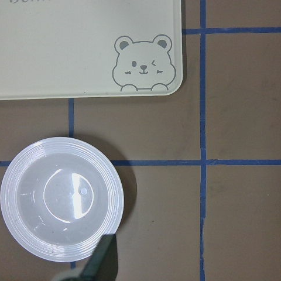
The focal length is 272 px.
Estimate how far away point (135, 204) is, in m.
0.506
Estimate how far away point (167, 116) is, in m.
0.500
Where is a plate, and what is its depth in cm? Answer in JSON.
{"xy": [13, 193], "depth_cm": 48.3}
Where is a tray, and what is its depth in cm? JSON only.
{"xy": [59, 52], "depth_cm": 50.1}
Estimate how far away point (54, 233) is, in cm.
49.5
